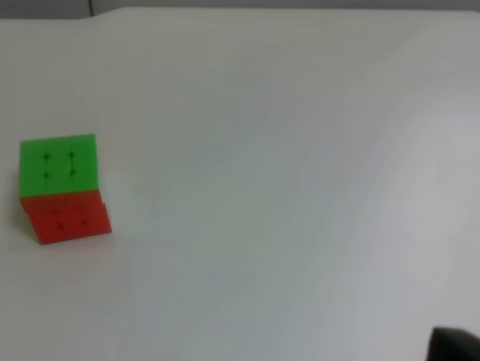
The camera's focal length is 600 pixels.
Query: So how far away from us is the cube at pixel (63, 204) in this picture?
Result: Approximately 16.5in.
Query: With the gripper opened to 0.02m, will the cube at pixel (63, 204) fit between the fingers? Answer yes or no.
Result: no
